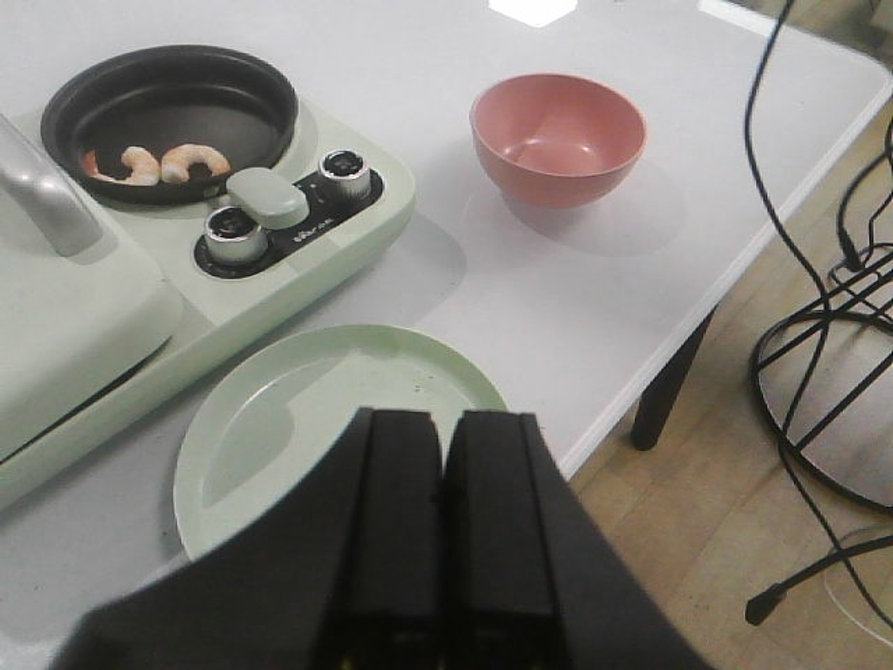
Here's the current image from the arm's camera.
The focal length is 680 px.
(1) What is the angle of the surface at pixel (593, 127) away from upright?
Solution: 32°.
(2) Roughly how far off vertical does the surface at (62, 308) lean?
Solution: 83°.
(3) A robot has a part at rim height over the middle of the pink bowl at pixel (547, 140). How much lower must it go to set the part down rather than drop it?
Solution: 5 cm.
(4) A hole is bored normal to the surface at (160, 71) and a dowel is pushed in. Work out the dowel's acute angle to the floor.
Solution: 26°.
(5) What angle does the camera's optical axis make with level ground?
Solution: 52°.
